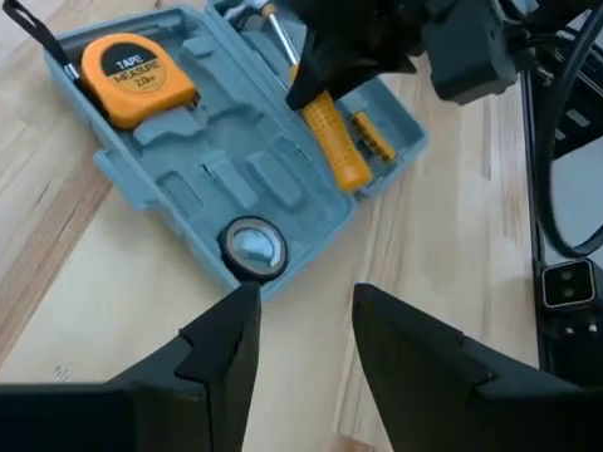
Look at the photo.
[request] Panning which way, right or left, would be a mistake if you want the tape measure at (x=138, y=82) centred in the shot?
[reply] Right
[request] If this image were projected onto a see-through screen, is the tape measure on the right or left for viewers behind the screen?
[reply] Right
